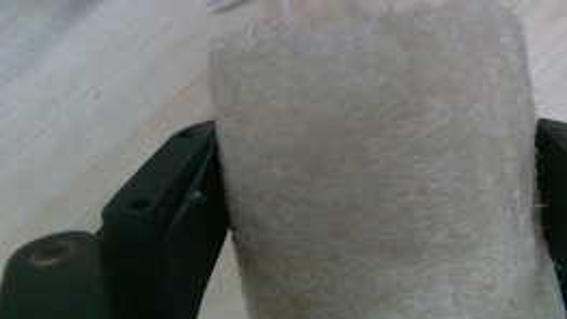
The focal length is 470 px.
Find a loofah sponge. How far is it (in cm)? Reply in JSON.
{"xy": [376, 115], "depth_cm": 7.3}
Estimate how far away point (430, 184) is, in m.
0.074
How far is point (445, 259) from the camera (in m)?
0.076
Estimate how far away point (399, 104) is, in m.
0.072
